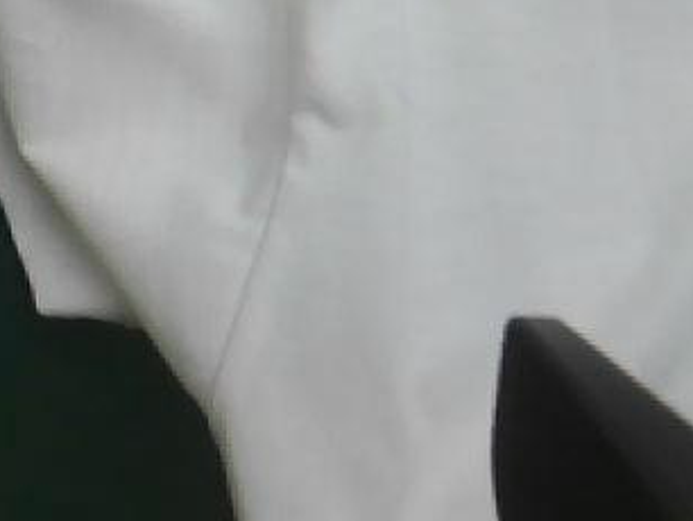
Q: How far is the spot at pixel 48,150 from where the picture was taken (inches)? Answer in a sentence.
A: The spot at pixel 48,150 lies at roughly 9.2 inches from the camera.
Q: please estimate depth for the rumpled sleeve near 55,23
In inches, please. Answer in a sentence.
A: Looking through the camera, the rumpled sleeve near 55,23 is about 8.9 inches away.
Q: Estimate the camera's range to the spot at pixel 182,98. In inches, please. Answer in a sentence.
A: Looking through the camera, the spot at pixel 182,98 is about 9.2 inches away.
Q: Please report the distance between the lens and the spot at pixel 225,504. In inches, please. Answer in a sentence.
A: In camera coordinates, the spot at pixel 225,504 has a depth of 10.3 inches.
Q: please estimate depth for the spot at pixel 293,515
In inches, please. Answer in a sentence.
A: Along the camera's viewing axis, the spot at pixel 293,515 is 8.6 inches out.
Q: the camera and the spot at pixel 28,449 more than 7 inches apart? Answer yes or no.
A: yes
